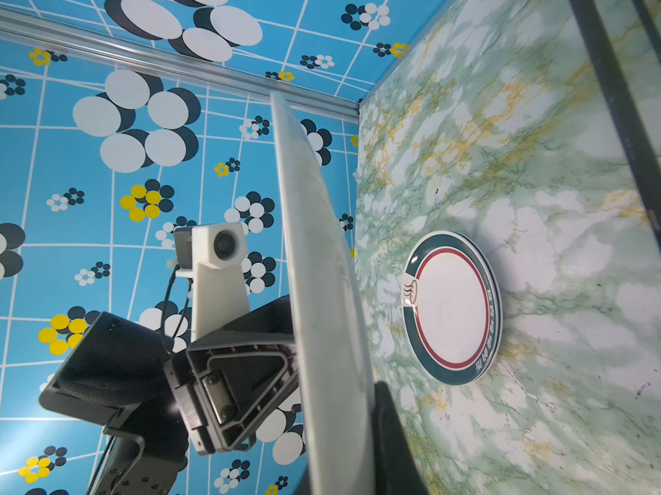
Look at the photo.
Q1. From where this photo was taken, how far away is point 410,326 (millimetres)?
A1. It's roughly 417 mm from the lens.

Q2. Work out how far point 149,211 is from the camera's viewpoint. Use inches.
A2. Point 149,211 sits about 24.6 in away.

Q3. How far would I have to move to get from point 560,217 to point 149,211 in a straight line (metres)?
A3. Somewhere around 0.712 m.

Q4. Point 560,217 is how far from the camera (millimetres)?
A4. About 231 mm.

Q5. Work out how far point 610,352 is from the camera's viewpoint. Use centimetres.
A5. Roughly 19.5 cm from the viewpoint.

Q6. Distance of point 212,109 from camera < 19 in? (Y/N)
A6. N

